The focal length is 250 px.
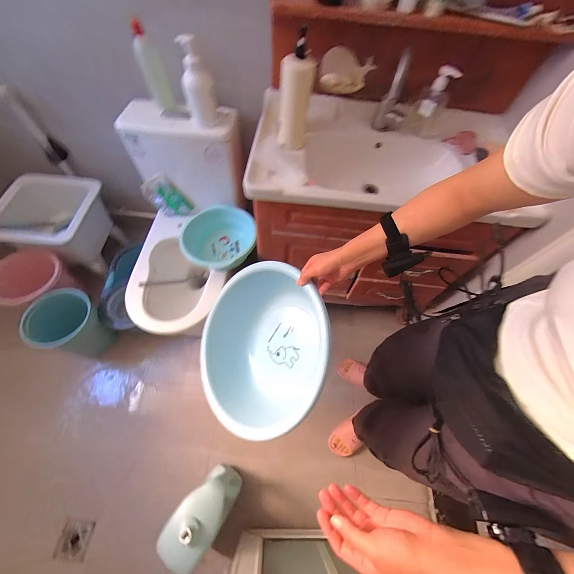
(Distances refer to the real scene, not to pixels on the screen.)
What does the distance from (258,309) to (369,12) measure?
2.655ft

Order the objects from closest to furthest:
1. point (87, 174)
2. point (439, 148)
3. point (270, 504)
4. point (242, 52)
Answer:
point (242, 52), point (439, 148), point (270, 504), point (87, 174)

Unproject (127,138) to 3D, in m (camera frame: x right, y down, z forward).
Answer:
(-0.549, -0.510, 0.860)

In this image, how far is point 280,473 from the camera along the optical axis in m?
1.017

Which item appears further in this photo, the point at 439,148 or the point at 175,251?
the point at 175,251

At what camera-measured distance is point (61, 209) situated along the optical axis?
50.57 inches

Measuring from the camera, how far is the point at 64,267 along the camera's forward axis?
1.241m

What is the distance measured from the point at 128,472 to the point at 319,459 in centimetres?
79.3

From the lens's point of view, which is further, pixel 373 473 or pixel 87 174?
pixel 87 174

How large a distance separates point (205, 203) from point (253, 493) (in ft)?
3.958

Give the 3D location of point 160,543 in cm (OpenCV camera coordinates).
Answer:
(-34.0, 68.8, 67.0)

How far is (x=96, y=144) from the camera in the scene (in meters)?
1.209

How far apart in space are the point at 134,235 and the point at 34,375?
3.372 feet

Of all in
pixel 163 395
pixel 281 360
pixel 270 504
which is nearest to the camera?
pixel 281 360

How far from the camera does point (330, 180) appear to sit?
3.005 ft

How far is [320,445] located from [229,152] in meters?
1.217

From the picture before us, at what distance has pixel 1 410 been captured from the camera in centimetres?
137.2

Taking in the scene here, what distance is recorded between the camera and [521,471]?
12.22 inches

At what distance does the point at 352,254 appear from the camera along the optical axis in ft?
1.527

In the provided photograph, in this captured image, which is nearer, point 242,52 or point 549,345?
point 549,345

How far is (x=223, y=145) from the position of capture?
83.7 centimetres

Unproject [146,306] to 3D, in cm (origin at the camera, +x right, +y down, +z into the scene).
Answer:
(-52.0, 7.4, 92.4)

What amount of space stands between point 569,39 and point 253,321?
112.4 cm
